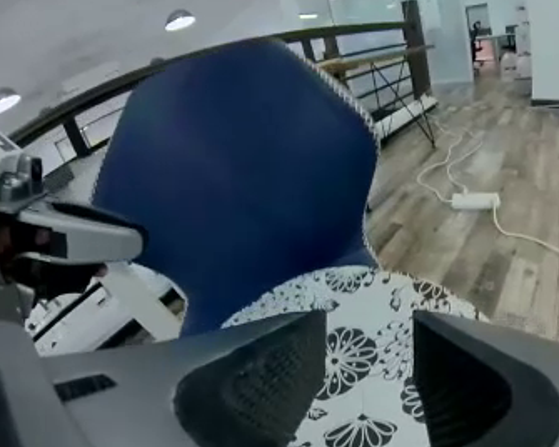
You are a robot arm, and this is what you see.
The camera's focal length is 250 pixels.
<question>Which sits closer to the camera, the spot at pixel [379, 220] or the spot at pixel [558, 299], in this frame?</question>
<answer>the spot at pixel [558, 299]</answer>
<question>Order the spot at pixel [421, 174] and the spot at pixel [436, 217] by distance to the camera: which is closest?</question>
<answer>the spot at pixel [436, 217]</answer>
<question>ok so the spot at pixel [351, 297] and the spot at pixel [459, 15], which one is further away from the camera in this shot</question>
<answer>the spot at pixel [459, 15]</answer>
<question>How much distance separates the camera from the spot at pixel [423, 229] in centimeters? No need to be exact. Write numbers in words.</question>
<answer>one hundred centimetres</answer>
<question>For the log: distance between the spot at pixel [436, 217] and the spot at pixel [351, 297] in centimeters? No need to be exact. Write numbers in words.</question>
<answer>ninety-three centimetres</answer>
